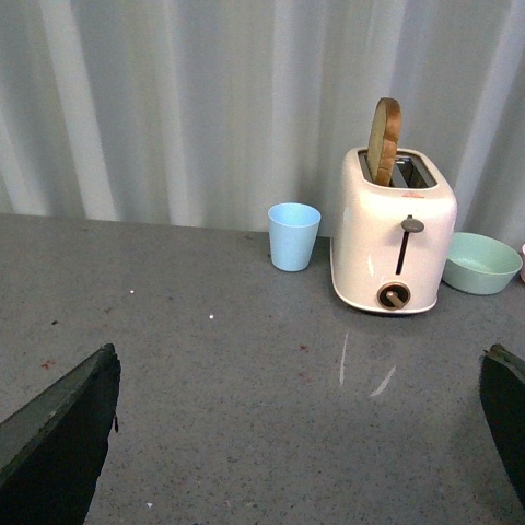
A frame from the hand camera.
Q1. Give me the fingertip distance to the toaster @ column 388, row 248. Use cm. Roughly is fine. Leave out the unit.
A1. 43

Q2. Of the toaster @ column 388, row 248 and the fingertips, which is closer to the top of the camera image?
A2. the toaster @ column 388, row 248

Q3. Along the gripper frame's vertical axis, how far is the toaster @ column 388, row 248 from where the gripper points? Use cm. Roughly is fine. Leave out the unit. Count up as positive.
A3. -16

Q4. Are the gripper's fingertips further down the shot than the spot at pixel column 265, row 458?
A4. no

